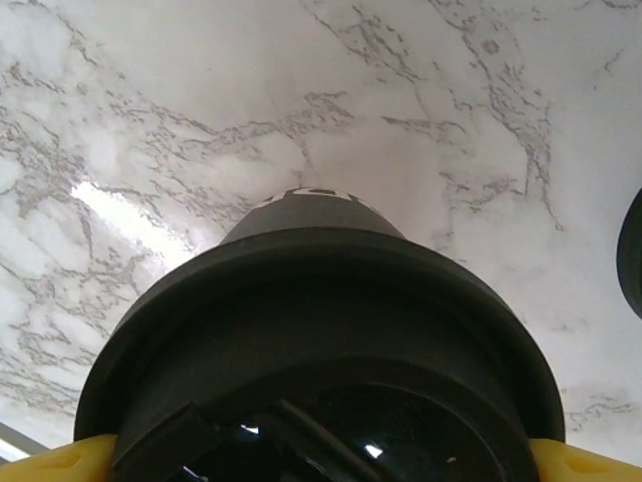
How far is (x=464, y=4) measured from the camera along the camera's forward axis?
6.66 inches

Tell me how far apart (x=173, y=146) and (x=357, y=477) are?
5.47 inches

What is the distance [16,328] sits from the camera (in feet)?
0.660

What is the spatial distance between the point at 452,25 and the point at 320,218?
97mm

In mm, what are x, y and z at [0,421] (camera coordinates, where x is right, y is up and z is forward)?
(-137, -77, 214)

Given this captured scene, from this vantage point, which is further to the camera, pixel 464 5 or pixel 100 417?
pixel 464 5

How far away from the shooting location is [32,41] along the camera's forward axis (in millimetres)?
169

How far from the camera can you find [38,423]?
0.215 metres

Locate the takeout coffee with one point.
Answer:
[309, 216]

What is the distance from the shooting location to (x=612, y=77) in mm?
177

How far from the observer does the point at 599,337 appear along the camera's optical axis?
0.209 metres

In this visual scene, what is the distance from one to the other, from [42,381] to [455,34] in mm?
206

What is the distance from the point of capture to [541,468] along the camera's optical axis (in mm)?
78

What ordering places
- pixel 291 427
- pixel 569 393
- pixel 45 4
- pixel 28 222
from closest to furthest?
pixel 291 427 → pixel 45 4 → pixel 28 222 → pixel 569 393

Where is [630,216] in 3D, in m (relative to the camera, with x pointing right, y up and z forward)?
(0.114, 0.009, 0.190)

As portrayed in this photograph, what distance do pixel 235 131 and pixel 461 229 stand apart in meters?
0.090

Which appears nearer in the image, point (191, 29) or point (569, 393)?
point (191, 29)

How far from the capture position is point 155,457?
68 mm
